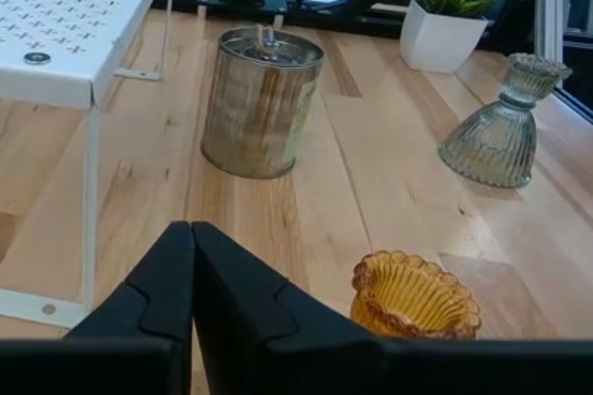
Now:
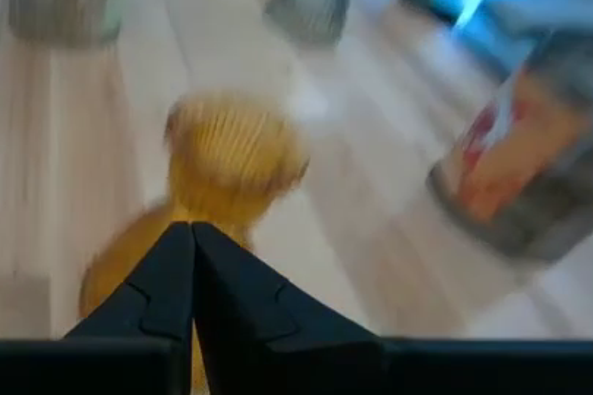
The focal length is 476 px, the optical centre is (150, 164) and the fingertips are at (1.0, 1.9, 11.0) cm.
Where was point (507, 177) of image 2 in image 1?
out of view
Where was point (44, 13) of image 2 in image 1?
[233, 150]
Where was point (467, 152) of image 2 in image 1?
out of view
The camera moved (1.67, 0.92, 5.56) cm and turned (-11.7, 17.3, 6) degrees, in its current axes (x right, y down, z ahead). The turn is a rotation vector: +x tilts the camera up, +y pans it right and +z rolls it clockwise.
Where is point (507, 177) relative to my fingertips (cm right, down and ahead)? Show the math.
In image 1: out of view, so can't triangulate
Depth: about 24.7 cm
Right of the camera: about 18.8 cm
Down from the camera: about 0.7 cm
Offset = (right, down, depth) - fingertips = (18.8, 0.7, 24.7) - (1.0, 1.9, 11.0) = (17.8, -1.2, 13.7) cm
Would the fingertips close on that exact spot? no
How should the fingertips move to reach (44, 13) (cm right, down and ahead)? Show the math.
In image 1: (233, 150)
Lens distortion: small
Corrected for the turn = (233, 150) rotated by (11.7, -17.3, -6) degrees = (81, 49)
Disparity in x = 81 - 44 = 37 px
Pixels from centre = 81 - 150 = -69 px
Depth = (focal length * move right - pixels from centre * move ahead) / disparity = (476 * 1.67 - (-69) * 5.56) / 37 = (794.92 - (-383.64)) / 37 = 1178.56 / 37 = 31.9 cm
Right of the camera = (x - centre x) * depth / focal length = (44 - 150) * 31.9 / 476 = -7.1 cm
Down from the camera = (y - centre y) * depth / focal length = (13 - 164) * 31.9 / 476 = -10.1 cm
Offset = (right, down, depth) - fingertips = (-7.1, -10.1, 31.9) - (1.0, 1.9, 11.0) = (-8.1, -12.0, 20.9) cm
Would the fingertips close on that exact spot? no
